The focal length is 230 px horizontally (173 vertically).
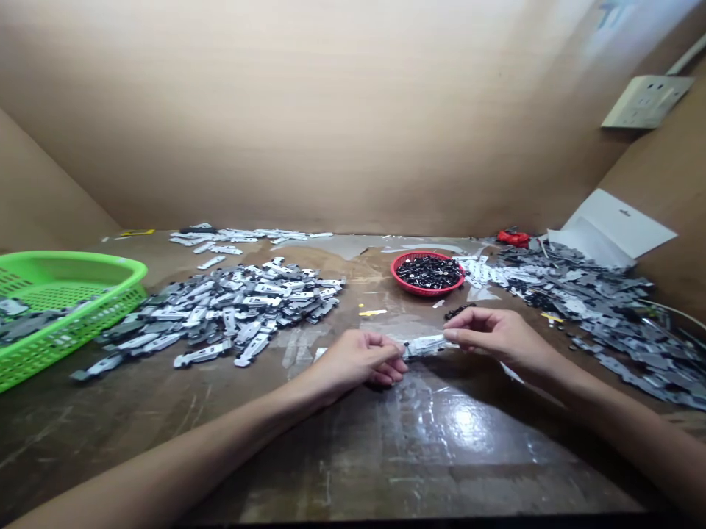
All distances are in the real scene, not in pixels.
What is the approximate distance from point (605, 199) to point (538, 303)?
37.0cm

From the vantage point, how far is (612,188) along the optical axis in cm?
43.2

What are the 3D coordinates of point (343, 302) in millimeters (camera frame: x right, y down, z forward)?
(-14, 92, 422)

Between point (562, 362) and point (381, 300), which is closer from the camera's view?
point (562, 362)

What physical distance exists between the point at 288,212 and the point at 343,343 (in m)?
0.473

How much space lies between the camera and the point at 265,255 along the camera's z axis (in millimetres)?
569

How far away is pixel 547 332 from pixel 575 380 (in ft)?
0.614

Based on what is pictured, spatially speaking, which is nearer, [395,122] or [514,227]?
[395,122]

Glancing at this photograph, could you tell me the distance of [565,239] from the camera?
528mm

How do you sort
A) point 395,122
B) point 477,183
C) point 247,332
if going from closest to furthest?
point 247,332, point 395,122, point 477,183

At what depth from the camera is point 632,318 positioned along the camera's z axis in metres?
0.337

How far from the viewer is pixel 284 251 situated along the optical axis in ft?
1.903

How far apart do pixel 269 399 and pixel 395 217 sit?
530 millimetres

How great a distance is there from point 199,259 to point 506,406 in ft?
2.121

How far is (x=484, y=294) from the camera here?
42.1 centimetres

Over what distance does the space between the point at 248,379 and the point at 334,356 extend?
0.141m

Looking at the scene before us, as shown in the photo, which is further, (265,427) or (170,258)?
(170,258)

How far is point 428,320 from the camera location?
37.5cm

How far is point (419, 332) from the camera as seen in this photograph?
35.6 cm

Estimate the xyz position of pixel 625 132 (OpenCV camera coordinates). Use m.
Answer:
(0.537, -0.347, 0.383)

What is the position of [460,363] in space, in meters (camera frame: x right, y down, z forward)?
(0.152, 0.187, 0.311)

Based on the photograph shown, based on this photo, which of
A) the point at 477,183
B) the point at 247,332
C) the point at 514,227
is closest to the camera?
the point at 247,332

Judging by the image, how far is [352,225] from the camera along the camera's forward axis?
628 mm
